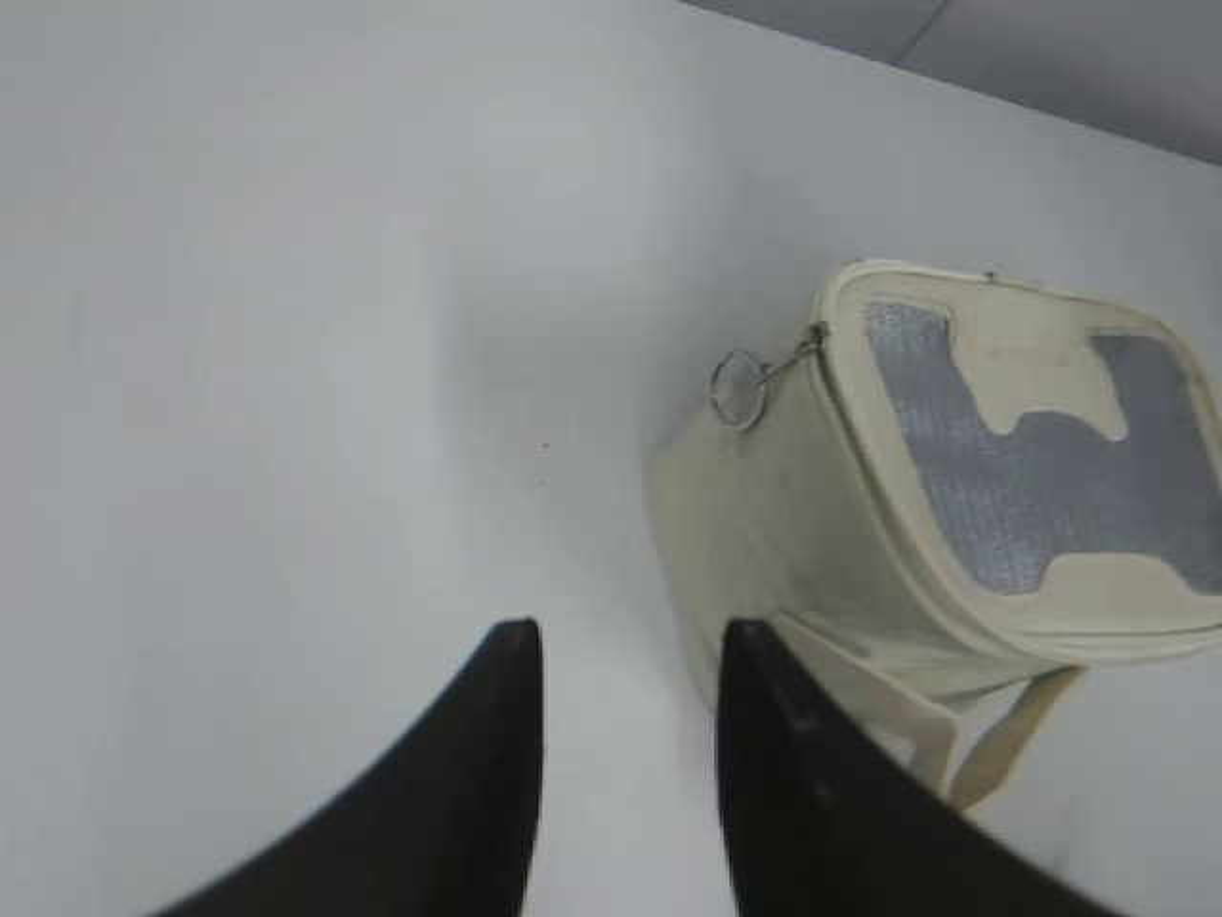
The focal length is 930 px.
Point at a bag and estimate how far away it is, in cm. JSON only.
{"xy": [957, 491], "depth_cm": 30.6}
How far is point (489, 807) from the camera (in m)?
0.08
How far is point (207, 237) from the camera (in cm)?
38.2
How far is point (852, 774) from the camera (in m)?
0.08
